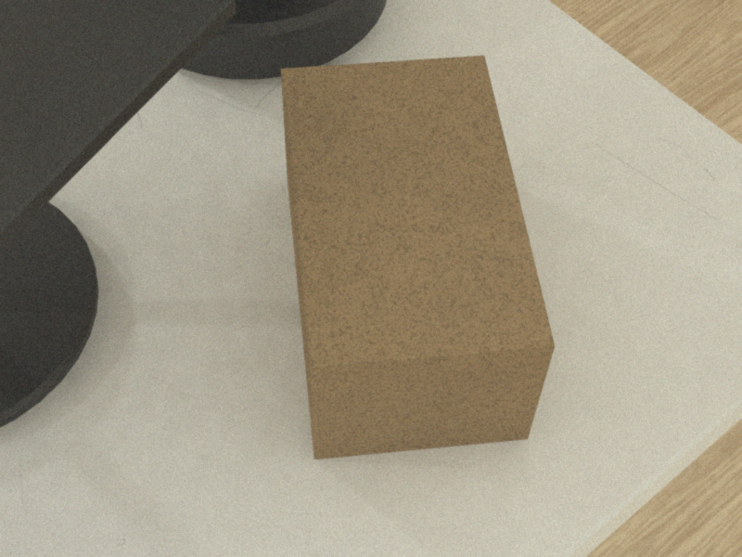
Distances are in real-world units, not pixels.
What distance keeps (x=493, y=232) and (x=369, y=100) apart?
0.253 ft

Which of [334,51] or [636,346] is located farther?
[334,51]

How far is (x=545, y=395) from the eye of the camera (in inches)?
17.78

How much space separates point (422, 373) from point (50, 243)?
0.596 ft

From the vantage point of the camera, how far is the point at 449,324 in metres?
0.39

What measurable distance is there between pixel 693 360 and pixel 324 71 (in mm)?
188

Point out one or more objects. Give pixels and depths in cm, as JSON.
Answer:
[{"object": "box", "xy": [410, 259], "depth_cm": 40.2}]

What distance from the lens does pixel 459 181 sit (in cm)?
42.2

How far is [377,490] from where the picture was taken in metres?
0.43

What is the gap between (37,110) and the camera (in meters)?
0.34

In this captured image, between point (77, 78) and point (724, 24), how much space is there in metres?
1.78

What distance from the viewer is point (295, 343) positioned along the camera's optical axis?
46.2cm

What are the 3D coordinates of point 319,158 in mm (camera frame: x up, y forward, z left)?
(45, 427, 19)

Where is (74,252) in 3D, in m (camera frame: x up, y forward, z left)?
(0.011, 0.476, 0.123)

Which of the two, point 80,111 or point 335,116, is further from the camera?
point 335,116

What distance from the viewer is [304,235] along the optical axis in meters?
0.41

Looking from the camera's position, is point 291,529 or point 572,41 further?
point 572,41

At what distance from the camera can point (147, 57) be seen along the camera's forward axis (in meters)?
0.36
